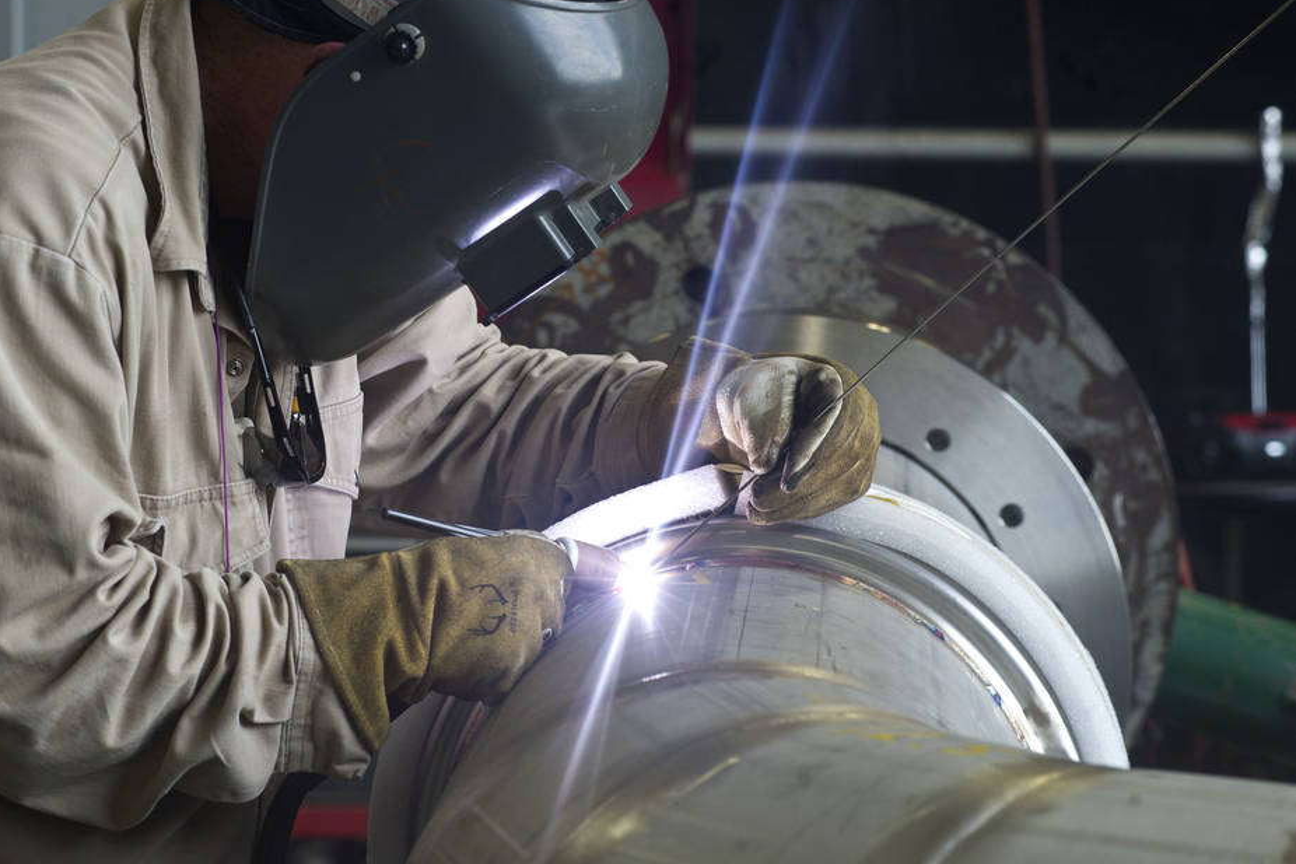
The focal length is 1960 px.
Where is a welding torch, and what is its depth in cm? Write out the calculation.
Position in the image: (577, 549)
Opposite edges: (381, 511), (620, 570)
Size in pixels = sqrt((620 - 381)**2 + (570 - 511)**2) = 246 px
Physical size ~ 17.3 cm
Distance from the camera = focal length * physical size / size in pixels = 1960 * 17.3 / 246 = 137.8 cm
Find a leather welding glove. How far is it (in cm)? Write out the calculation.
Position in the image: (431, 619)
Opposite edges: (321, 646), (564, 588)
Size in pixels = sqrt((564 - 321)**2 + (646 - 588)**2) = 250 px
Physical size ~ 16.8 cm
Distance from the camera = focal length * physical size / size in pixels = 1960 * 16.8 / 250 = 131.7 cm
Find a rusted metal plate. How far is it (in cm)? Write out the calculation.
Position in the image: (893, 293)
Opposite edges: (643, 217), (1166, 462)
Size in pixels = sqrt((1166 - 643)**2 + (462 - 217)**2) = 578 px
Physical size ~ 56.5 cm
Distance from the camera = focal length * physical size / size in pixels = 1960 * 56.5 / 578 = 191.6 cm
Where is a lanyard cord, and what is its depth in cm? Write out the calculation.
Position in the image: (221, 436)
Opposite edges: (216, 308), (227, 570)
Size in pixels = sqrt((227 - 216)**2 + (570 - 308)**2) = 262 px
Physical size ~ 19.1 cm
Distance from the camera = focal length * physical size / size in pixels = 1960 * 19.1 / 262 = 142.9 cm
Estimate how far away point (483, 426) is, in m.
1.77
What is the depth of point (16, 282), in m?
1.22
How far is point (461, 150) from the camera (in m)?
1.37
